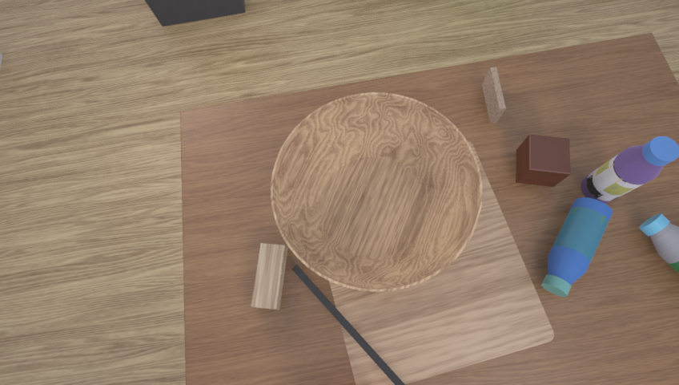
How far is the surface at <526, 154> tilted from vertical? 2°
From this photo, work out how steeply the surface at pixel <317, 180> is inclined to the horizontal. 45°
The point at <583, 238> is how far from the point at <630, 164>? 101 mm
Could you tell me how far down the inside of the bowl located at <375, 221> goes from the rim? 88 mm
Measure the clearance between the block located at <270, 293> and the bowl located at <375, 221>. 34 mm
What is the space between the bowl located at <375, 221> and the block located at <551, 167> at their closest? 86 mm
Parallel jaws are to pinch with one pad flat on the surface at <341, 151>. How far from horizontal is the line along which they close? 43°
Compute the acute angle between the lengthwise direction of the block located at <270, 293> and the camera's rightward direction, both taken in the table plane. 85°
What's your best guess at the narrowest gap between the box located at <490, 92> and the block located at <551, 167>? 50 mm
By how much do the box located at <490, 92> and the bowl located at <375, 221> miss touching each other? 101 mm
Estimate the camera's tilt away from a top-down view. 19°
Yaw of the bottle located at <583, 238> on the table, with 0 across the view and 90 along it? 57°
